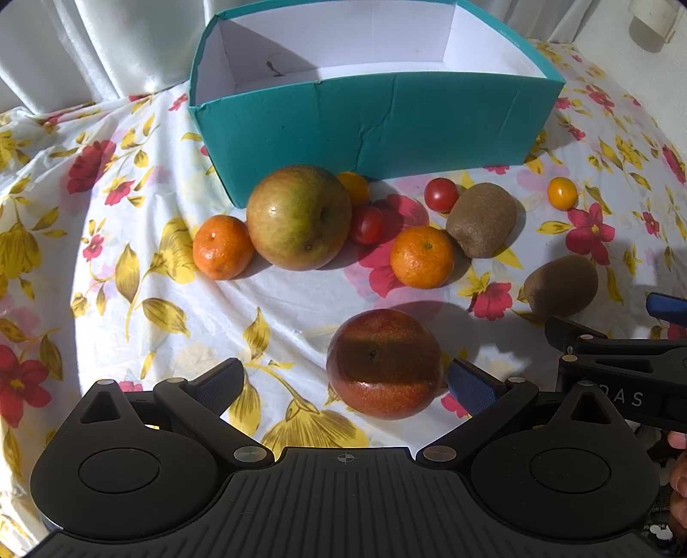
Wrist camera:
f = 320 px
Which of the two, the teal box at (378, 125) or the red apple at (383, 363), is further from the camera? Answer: The teal box.
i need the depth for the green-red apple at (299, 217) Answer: About 18.3 centimetres.
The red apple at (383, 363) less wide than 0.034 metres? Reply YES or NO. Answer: NO.
